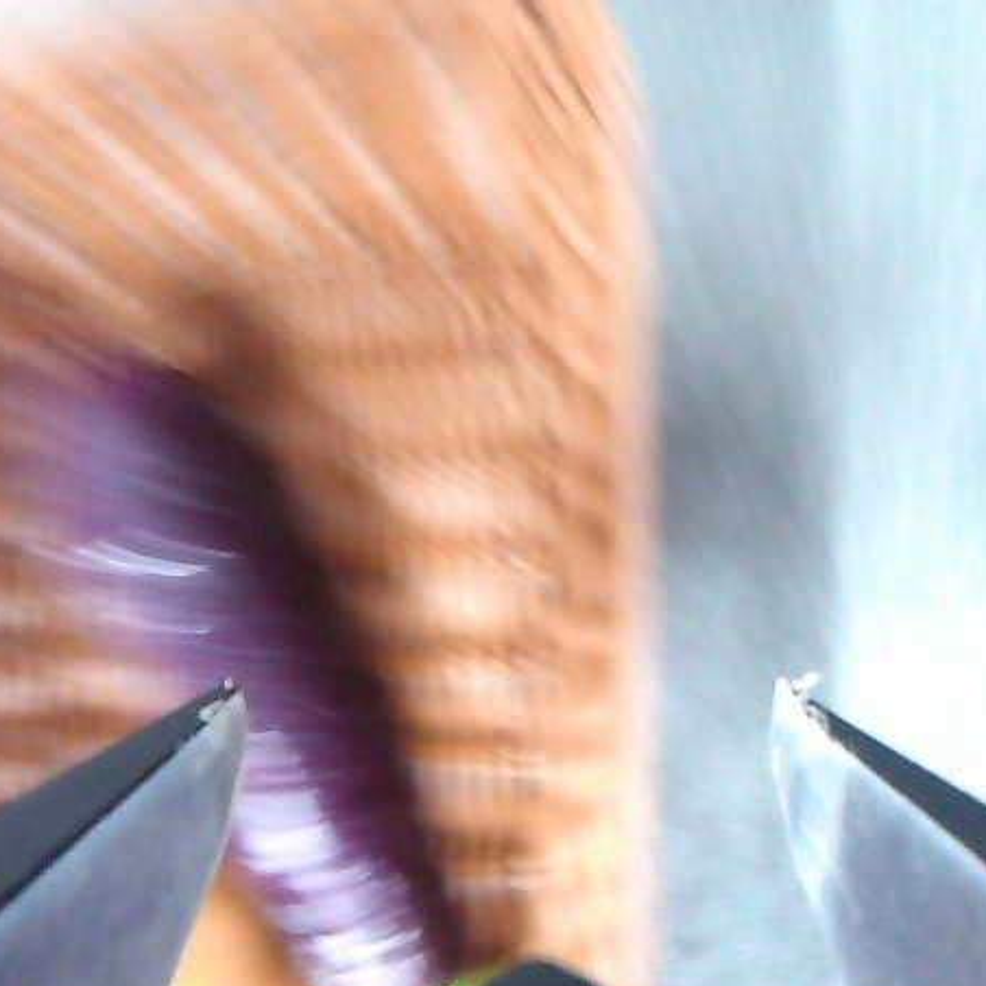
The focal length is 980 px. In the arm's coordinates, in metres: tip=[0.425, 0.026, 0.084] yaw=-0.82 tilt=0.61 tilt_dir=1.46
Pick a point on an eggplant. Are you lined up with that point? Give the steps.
Eggplant: at (230, 657)
Going straight down, the gripper lands at: (678, 673)
Gap right in the picture ≈ -0.072 m
Gap up in the picture ≈ 0.004 m
Picture right, in the arm's axes = (cos(yaw), sin(yaw)) = (cos(-0.82), sin(-0.82)) = (0.682, -0.731)
Picture up, in the arm's axes = (-sin(yaw), cos(yaw)) = (0.731, 0.682)
Move = gap right × picture right + gap up × picture up = -0.072 × (0.682, -0.731) + 0.004 × (0.731, 0.682) = (-0.046, 0.055) m
Goal = tip + move = (0.425, 0.026) + (-0.046, 0.055) = (0.379, 0.081) m
Distance to move = √((-0.046)² + 0.055²) = 0.072 m
Lined up (within 0.02 m)? 0.072 ≥ 0.02, so no
